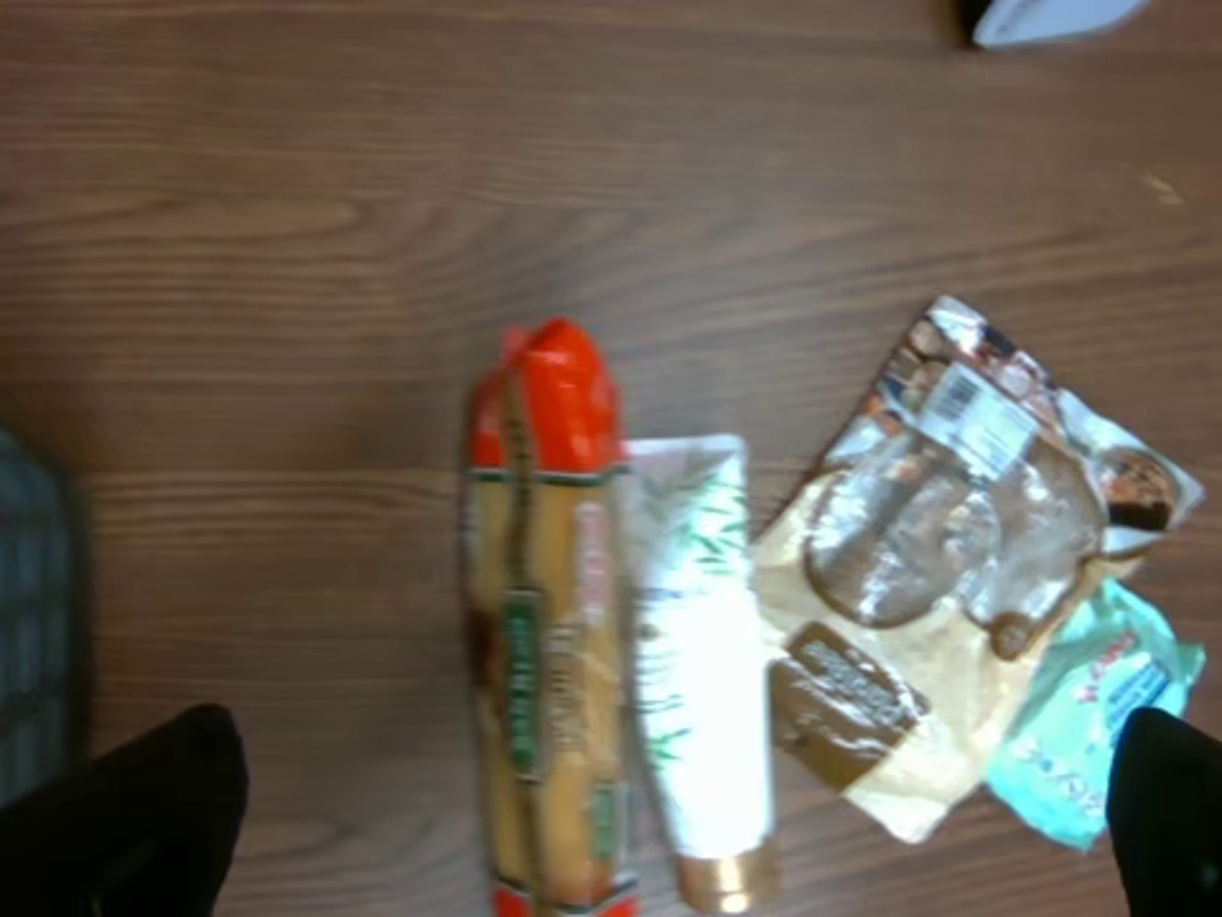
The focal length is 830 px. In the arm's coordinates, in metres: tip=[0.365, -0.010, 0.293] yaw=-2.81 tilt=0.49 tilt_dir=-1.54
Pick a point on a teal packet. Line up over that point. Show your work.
Teal packet: pixel (1116, 666)
Where the gripper would land: (571, 551)
Offset right in the picture: about 0.270 m
Offset up in the picture: about -0.062 m
Picture right, in the arm's axes = (cos(yaw), sin(yaw)) = (cos(-2.81), sin(-2.81)) = (-0.946, -0.326)
Picture up, in the arm's axes = (-sin(yaw), cos(yaw)) = (0.326, -0.946)
Move = offset right * picture right + offset up * picture up = 0.270 * (-0.946, -0.326) + (-0.062) * (0.326, -0.946) = (-0.276, -0.029) m
New position = tip + move = (0.365, -0.010) + (-0.276, -0.029) = (0.089, -0.039) m
Length of the move = sqrt((-0.276)^2 + (-0.029)^2) = 0.278 m
Lined up before the move (within 0.02 m)? 0.278 >= 0.02, so no
